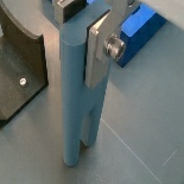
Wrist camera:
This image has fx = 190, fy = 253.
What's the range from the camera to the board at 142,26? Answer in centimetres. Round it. 30cm.
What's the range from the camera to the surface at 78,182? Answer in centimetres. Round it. 23cm.
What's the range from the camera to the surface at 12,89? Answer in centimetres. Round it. 27cm.
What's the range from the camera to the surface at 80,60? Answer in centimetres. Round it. 13cm.
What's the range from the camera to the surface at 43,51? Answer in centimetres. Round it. 25cm.
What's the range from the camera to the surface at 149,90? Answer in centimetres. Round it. 31cm.
